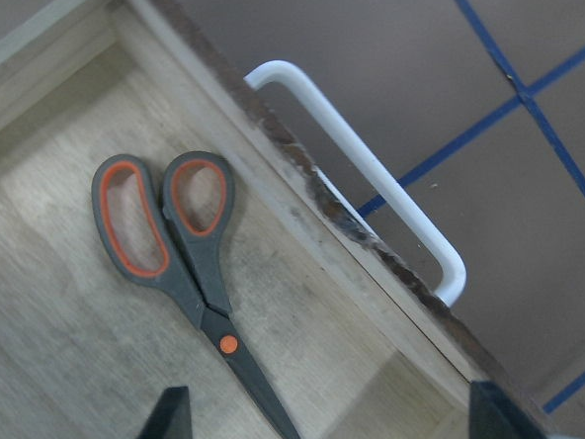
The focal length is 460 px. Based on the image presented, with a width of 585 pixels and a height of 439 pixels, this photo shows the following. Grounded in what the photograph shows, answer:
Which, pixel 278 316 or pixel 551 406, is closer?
pixel 278 316

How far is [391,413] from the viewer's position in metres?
0.276

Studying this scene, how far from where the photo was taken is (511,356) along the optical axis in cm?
40.5

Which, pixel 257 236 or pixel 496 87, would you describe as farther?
pixel 496 87

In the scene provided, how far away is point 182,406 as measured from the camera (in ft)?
0.438

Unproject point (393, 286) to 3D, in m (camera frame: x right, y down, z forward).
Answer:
(0.050, 0.033, 0.227)

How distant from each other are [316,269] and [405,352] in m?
0.073

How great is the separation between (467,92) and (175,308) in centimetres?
30.6

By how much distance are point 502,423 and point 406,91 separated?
0.322 m

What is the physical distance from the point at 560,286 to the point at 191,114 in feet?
1.163

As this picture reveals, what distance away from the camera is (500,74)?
40.3 cm

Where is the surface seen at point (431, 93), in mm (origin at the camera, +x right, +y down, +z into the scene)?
(120, -108, 397)

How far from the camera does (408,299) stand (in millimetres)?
225

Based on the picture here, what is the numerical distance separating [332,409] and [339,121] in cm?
16.8

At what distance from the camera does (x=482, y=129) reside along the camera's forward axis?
40.2 cm

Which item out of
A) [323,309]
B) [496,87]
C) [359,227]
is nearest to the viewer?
[359,227]

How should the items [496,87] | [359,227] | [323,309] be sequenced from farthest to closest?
[496,87] → [323,309] → [359,227]

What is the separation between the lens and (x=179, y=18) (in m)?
0.200

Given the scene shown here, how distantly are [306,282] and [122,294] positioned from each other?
0.346ft

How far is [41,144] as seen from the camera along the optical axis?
0.821 ft

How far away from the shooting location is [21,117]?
24.7 centimetres

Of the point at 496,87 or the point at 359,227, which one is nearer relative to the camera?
the point at 359,227

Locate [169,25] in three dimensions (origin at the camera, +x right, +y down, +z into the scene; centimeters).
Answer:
(-5.3, -8.4, 20.0)
